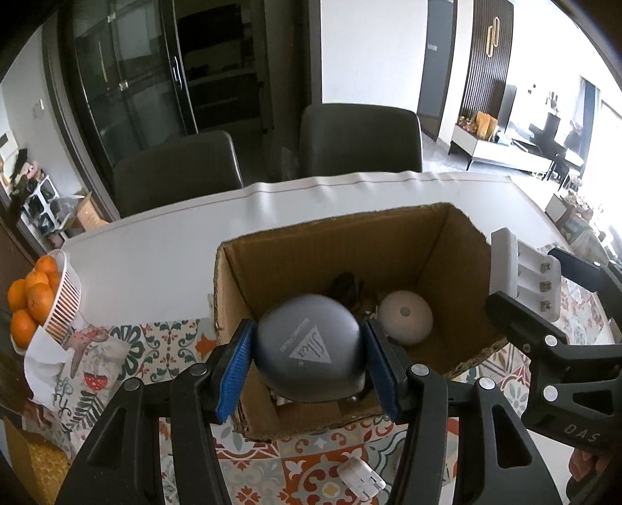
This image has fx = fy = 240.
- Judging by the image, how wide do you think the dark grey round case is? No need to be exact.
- Around 2 inches
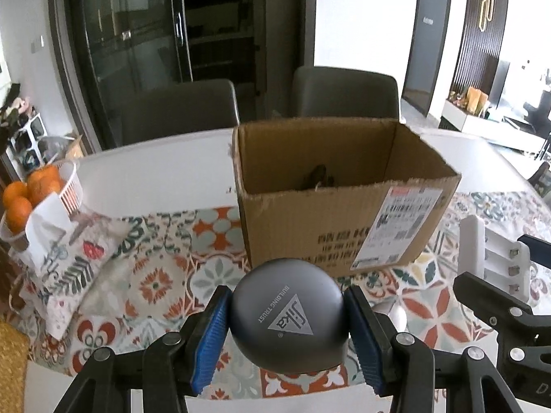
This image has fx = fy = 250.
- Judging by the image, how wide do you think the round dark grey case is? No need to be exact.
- Around 2 inches
